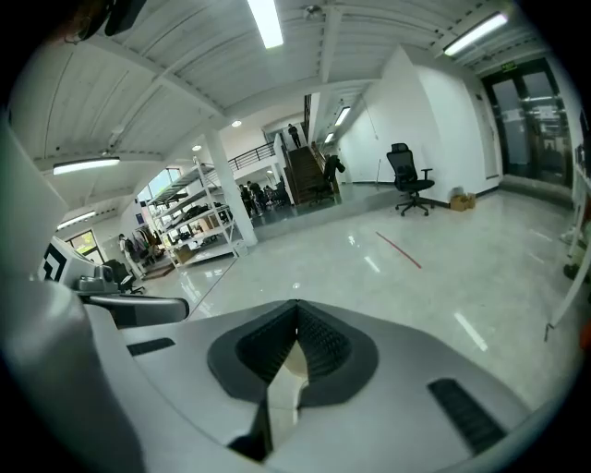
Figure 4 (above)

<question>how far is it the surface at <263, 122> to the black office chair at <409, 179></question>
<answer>7.72 m</answer>
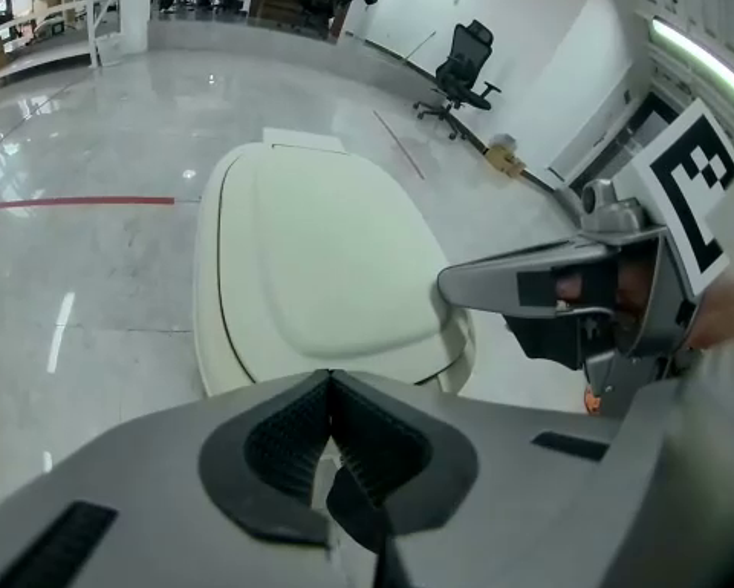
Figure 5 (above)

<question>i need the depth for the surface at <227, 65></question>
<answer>1.07 m</answer>
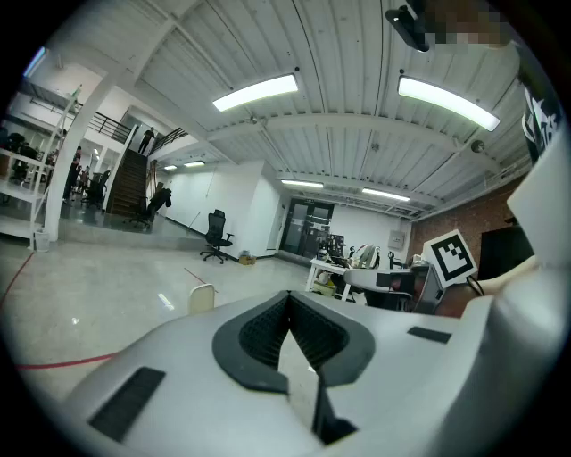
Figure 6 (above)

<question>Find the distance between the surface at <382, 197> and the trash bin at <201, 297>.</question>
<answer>4.74 m</answer>
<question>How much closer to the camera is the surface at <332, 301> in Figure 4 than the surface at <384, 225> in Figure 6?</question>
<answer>3.23 m</answer>
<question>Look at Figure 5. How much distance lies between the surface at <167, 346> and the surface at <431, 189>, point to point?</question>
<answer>1.29 m</answer>
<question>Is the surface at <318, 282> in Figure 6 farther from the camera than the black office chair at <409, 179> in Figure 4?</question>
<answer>yes</answer>
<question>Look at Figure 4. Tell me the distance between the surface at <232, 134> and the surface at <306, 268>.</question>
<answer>8.89 m</answer>
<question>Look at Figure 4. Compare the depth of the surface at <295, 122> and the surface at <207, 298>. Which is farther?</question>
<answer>the surface at <295, 122></answer>
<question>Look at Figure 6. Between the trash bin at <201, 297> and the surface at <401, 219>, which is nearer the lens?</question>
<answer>the trash bin at <201, 297></answer>
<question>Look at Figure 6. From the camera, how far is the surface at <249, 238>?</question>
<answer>3.53 m</answer>
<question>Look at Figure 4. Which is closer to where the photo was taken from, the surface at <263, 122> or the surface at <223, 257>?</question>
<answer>the surface at <223, 257></answer>
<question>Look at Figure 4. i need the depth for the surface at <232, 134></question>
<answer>6.67 m</answer>
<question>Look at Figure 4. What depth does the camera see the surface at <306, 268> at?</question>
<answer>1.52 m</answer>
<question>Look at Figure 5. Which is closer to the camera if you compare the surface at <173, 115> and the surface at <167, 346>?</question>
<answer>the surface at <167, 346></answer>
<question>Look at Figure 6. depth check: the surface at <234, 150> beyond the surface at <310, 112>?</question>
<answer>yes</answer>
